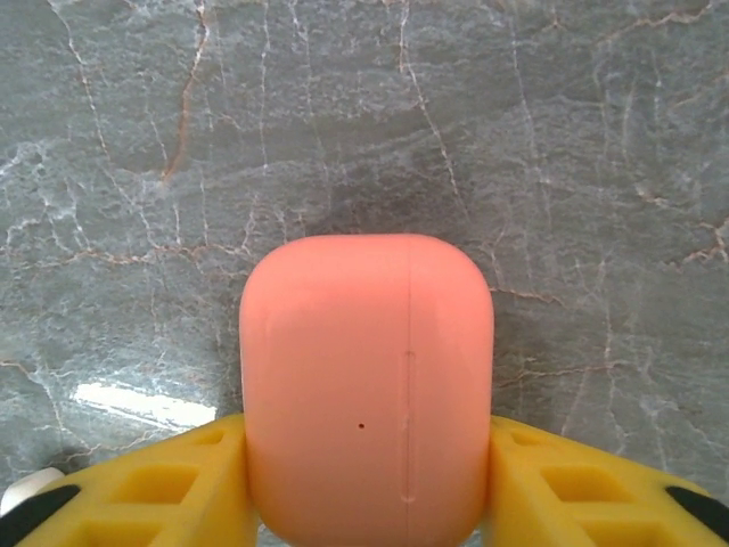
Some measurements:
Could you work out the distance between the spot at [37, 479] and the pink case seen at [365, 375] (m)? 0.079 m
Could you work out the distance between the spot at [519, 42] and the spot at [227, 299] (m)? 0.076 m
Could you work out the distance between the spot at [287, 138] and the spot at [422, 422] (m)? 0.058 m
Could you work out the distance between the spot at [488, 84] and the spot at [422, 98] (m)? 0.013 m
